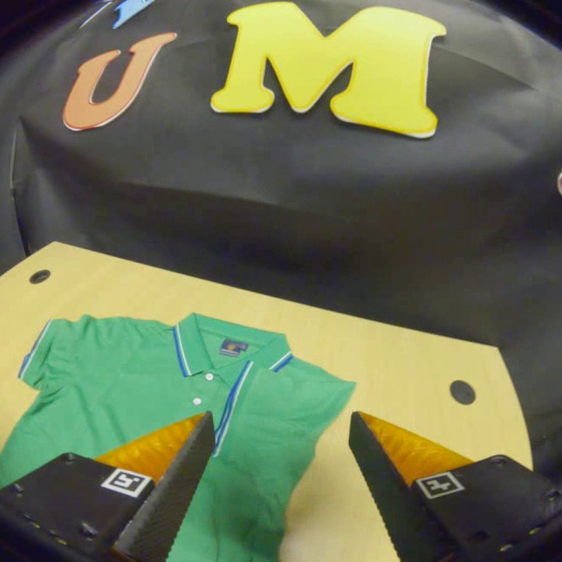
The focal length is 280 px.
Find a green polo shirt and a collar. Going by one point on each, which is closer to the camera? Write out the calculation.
Green polo shirt: at (125, 374), depth ≈ 29.7 cm
Collar: at (271, 357), depth ≈ 37.3 cm
Depths: 29.7 < 37.3
Closer to the camera: green polo shirt
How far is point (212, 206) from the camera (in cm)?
45.3
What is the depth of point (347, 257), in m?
0.452
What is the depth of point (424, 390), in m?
0.357
